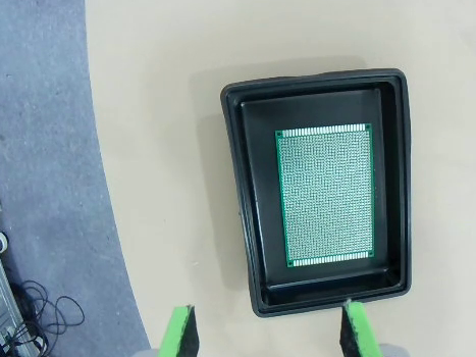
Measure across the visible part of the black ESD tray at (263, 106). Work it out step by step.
Physical size ≈ 13.3 cm
Edge pixels: (238, 201), (409, 178)
Size in pixels = √((409 - 238)² + (201 - 178)²) = 173 px
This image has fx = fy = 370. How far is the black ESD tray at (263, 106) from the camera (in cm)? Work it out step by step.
Distance from the camera = focal length · physical size / size in pixels = 370 · 13.3 / 173 = 28.4 cm
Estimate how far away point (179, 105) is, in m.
0.279
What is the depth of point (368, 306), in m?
0.341
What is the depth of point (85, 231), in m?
1.198
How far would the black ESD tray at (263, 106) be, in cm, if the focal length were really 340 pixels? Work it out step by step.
Distance from the camera = focal length · physical size / size in pixels = 340 · 13.3 / 173 = 26.1 cm
